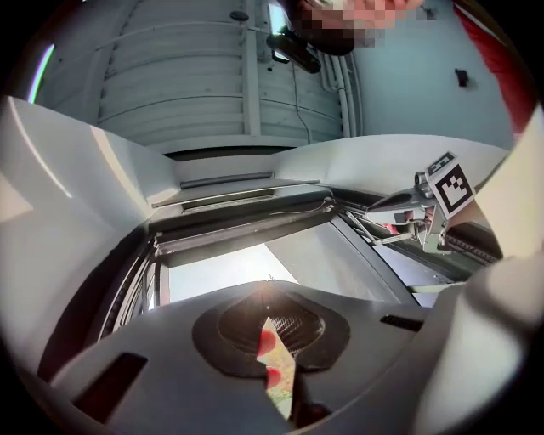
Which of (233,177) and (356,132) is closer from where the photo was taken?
(233,177)

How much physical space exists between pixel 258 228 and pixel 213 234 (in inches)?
5.16

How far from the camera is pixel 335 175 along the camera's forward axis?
56.3 centimetres

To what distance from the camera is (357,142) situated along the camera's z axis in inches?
16.30

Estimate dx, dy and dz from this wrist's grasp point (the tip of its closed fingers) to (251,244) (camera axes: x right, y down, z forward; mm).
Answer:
(-68, 30, 283)

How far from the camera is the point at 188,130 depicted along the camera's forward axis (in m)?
0.94

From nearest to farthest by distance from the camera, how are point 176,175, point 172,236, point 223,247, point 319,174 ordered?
point 172,236 → point 223,247 → point 319,174 → point 176,175

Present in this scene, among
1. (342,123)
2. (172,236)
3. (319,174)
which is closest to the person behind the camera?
(172,236)

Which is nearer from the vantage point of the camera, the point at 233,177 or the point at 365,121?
the point at 233,177

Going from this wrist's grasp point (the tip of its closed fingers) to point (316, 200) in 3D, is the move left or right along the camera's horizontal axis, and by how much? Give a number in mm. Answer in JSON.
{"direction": "right", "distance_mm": 170}

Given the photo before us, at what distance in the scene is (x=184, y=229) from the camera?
1.003 feet

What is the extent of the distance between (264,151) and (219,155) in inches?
17.18

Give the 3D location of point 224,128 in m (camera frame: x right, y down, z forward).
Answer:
(-0.452, -0.881, 1.087)

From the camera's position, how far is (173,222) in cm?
30.5

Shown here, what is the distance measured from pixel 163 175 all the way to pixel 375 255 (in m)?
1.00

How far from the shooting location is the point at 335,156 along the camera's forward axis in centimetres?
53.1

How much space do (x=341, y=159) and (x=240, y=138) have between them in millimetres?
906

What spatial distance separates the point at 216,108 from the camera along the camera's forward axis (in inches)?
38.24

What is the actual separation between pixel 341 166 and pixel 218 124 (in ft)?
3.92

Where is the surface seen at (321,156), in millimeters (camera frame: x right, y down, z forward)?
(264, -315, 603)

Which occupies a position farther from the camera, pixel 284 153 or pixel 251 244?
pixel 284 153

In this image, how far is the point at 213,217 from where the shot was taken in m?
0.34

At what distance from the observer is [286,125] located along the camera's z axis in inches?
47.06

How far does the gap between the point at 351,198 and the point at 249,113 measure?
1.17 m

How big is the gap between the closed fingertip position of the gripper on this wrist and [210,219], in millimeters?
290

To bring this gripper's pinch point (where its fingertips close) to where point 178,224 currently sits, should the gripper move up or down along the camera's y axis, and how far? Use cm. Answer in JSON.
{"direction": "up", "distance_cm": 3.4}

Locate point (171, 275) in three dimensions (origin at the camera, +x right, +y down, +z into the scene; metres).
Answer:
(-0.274, 0.161, 0.286)
